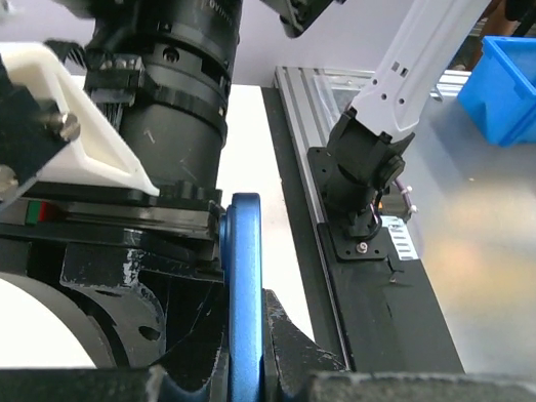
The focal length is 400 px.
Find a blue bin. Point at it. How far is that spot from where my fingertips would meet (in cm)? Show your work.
Where the fingertips would meet: pixel (248, 298), depth ~ 14.9 cm
Blue bin: pixel (521, 92), depth ~ 61.2 cm
Ahead = object depth - fingertip depth = 61.2 - 14.9 = 46.3 cm
Right of the fingertips ~ 41.4 cm
Down from the fingertips ~ -26.3 cm
Distance = sqrt(ahead**2 + right**2 + down**2) = sqrt(46.3**2 + 41.4**2 + (-26.3)**2) = 67.4 cm
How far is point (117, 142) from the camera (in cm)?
10.0
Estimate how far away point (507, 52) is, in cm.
68.6
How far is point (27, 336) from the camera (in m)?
0.397
